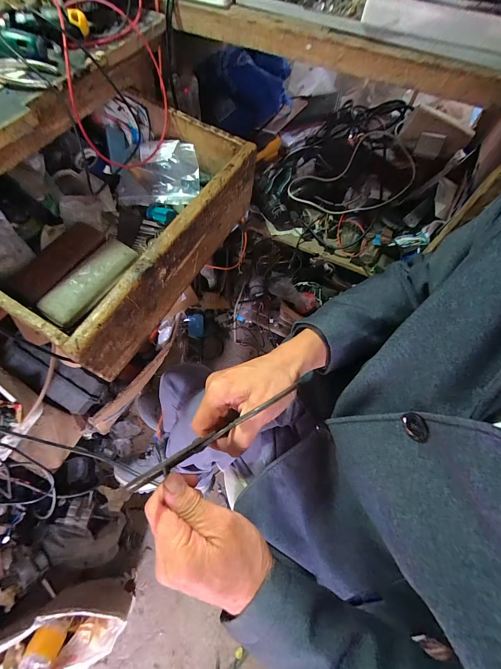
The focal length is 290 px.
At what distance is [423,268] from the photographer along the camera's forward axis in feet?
1.174

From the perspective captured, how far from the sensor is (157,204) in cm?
47.3

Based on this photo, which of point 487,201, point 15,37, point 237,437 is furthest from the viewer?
point 487,201

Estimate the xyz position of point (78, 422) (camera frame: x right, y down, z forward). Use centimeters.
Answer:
(-45.4, 22.9, 73.9)

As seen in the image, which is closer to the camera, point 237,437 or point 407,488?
point 407,488

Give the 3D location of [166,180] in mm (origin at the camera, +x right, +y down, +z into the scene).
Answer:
(-143, -259, 481)

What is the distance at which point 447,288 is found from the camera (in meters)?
0.242

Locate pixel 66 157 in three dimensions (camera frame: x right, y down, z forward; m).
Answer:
(-0.310, -0.297, 0.469)

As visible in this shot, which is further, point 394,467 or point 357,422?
point 357,422

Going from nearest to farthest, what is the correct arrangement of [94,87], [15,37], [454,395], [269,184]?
1. [454,395]
2. [15,37]
3. [94,87]
4. [269,184]

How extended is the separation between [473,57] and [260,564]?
0.597m

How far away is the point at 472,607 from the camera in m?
0.174

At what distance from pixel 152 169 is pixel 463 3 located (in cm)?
45.3

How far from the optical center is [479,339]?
201 mm

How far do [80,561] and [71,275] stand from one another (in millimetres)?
827

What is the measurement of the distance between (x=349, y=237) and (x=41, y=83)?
2.064 feet

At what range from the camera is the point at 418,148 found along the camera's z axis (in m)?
0.661

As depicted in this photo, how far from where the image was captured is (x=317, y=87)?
81.7 centimetres

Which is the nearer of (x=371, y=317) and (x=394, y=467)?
(x=394, y=467)

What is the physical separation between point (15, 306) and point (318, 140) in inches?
31.92

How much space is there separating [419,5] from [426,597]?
1.973 feet

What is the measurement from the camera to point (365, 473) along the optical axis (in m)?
0.256

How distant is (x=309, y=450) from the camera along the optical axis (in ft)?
1.218
